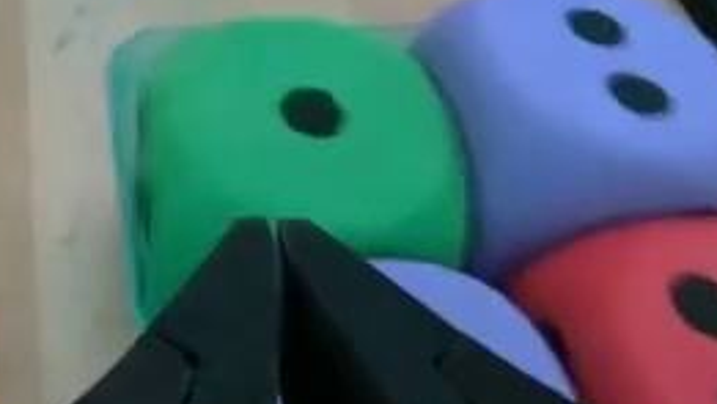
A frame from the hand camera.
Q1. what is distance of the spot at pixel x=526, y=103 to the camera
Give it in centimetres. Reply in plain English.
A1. Close to 24.3 cm.

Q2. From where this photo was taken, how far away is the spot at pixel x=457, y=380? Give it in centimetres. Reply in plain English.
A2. Somewhere near 7.0 cm.

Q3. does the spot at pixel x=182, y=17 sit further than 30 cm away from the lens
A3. yes

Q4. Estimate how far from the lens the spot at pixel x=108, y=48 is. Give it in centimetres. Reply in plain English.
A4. 34.0 cm.

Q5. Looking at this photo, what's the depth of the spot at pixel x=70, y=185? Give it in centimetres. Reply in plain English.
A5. That's 29.7 cm.

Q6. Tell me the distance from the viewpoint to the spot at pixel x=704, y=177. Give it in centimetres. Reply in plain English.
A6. Close to 24.1 cm.

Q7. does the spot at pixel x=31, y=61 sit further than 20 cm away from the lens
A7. yes

